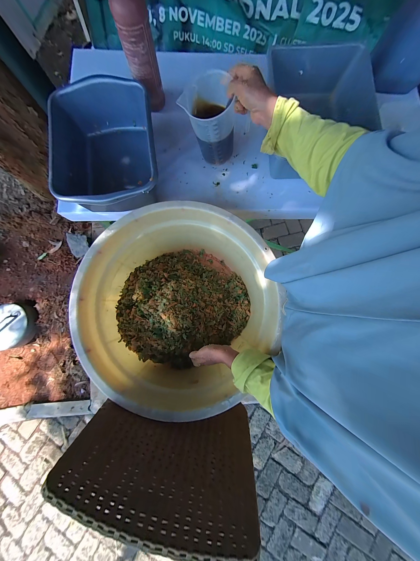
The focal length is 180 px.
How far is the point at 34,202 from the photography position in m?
1.194

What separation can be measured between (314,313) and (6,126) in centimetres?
146.0

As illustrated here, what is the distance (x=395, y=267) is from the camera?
6.69 inches

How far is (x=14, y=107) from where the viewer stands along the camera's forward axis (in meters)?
0.817

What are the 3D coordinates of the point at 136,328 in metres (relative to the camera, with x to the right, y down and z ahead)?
(-0.229, 0.151, 0.560)

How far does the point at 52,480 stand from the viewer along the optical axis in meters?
0.281

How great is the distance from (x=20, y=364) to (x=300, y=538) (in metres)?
2.165

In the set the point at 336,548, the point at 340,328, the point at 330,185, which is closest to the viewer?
the point at 340,328

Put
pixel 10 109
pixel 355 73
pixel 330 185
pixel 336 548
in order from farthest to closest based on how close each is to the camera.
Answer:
pixel 336 548, pixel 10 109, pixel 355 73, pixel 330 185

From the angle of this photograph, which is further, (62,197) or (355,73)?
(355,73)

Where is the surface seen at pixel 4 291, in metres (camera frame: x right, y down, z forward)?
(-1.540, 0.080, 1.338)

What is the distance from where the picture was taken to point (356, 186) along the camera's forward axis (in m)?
0.260

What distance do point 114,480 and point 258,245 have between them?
551 mm

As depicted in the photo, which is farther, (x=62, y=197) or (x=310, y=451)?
(x=62, y=197)

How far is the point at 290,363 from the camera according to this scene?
32.1 cm

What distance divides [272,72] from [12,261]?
1926 millimetres

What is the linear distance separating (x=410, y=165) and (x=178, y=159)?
0.553 m

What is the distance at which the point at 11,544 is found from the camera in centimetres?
107.2

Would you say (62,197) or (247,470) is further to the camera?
(62,197)

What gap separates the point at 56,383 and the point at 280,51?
76.52 inches

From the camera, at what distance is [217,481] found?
1.122 feet

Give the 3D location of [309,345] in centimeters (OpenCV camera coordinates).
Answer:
(15.3, 9.9, 27.5)

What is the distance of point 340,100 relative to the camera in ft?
1.888
